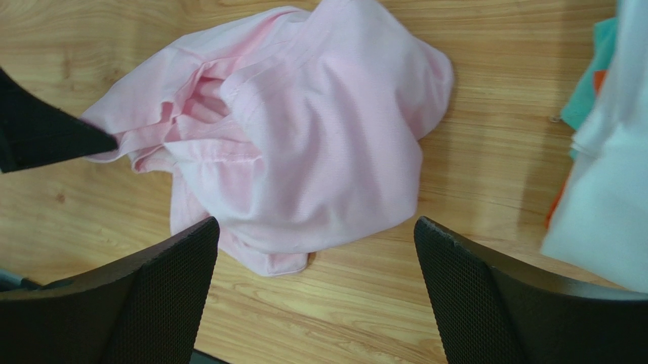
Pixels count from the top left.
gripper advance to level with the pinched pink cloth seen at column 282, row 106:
8.8 cm
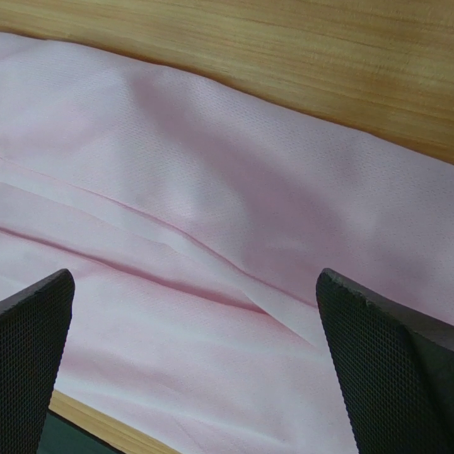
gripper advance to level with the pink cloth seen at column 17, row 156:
11.4 cm
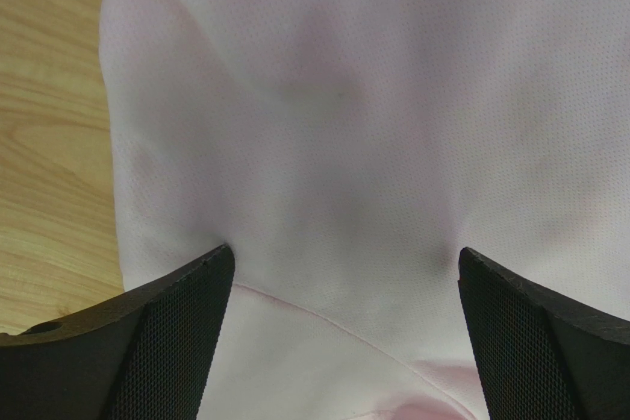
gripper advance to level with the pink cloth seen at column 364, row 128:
2.6 cm
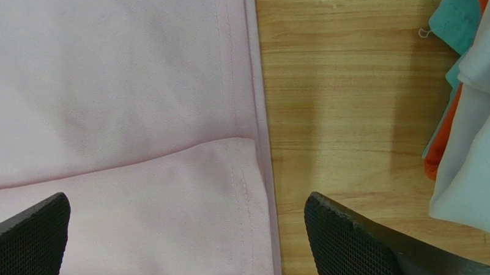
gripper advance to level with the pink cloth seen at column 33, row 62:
12.1 cm
